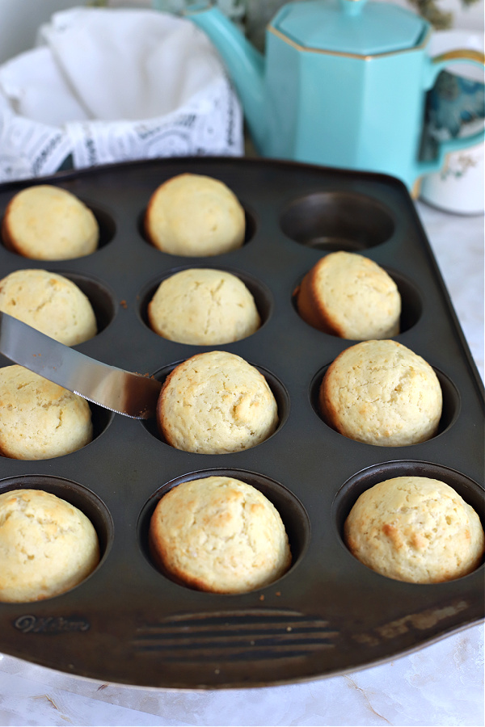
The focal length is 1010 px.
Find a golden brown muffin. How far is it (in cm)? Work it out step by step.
Position in the image: (218, 536)
Edge pixels: (152, 518), (289, 554)
Apparent size = √((289 − 152)² + (554 − 518)²) = 142 px
True size ≈ 5.7 cm
Depth = focal length × true size / apparent size = 1010 × 5.7 / 142 = 40.5 cm
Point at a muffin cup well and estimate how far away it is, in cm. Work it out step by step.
Position in the image: (337, 221)
Edge pixels: (280, 219), (394, 224)
Apparent size = √((394 − 280)² + (224 − 219)²) = 114 px
True size ≈ 6.9 cm
Depth = focal length × true size / apparent size = 1010 × 6.9 / 114 = 61.1 cm
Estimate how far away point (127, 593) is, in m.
0.395
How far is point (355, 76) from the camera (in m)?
0.589
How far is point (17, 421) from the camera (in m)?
0.456
